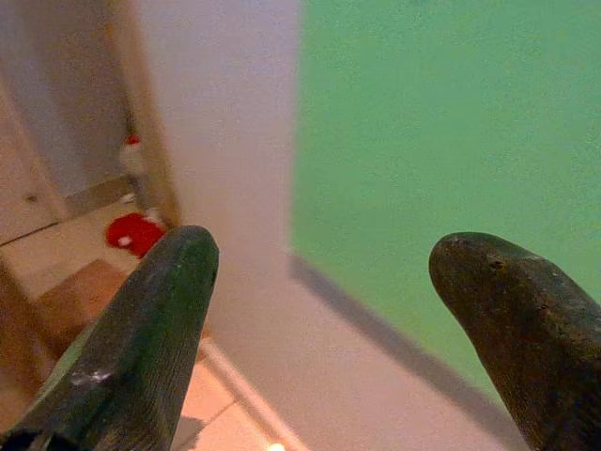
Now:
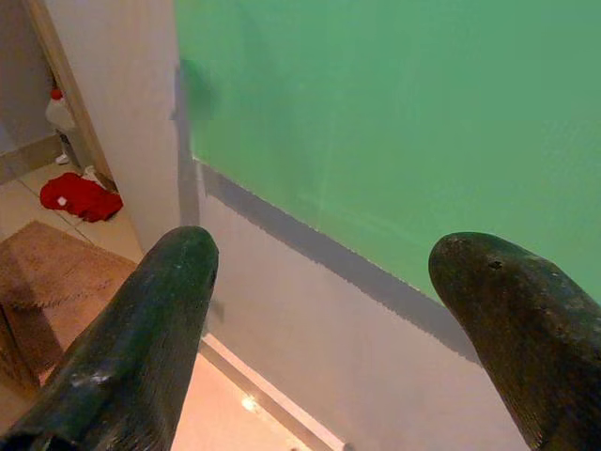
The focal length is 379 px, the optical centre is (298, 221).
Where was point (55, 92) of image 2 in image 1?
[130, 137]
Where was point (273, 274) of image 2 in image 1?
[355, 358]
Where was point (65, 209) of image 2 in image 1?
[127, 249]
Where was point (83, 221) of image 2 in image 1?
hidden
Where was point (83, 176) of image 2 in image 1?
[146, 217]
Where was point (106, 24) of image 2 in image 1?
[209, 96]
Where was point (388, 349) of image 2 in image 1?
out of view
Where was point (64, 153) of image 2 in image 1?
[130, 194]
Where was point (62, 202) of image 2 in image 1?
[125, 242]
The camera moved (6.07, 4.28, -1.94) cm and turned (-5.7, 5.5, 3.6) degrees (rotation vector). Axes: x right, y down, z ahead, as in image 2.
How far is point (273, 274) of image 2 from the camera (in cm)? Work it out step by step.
Match in image 1: (355, 358)
Lens distortion: small
Without the rotation = (355, 358) rotated by (5.7, -5.5, -3.6) degrees = (324, 313)
Disparity in x = 324 - 273 = 51 px
Pixels from centre = 324 - 298 = 26 px
Depth = (focal length × move right - pixels from centre × move ahead) / disparity = (379 × 6.07 - 26 × (-1.94)) / 51 = (2300.53 - (-50.44)) / 51 = 2350.97 / 51 = 46.1 cm
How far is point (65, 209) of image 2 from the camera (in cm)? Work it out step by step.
Match in image 1: (127, 249)
Lens distortion: small
Without the rotation = (127, 249) rotated by (5.7, -5.5, -3.6) degrees = (83, 224)
Disparity in x = 83 - 65 = 18 px
Pixels from centre = 83 - 298 = -215 px
Depth = (focal length × move right - pixels from centre × move ahead) / disparity = (379 × 6.07 - (-215) × (-1.94)) / 18 = (2300.53 - 417.1) / 18 = 1883.43 / 18 = 104.6 cm
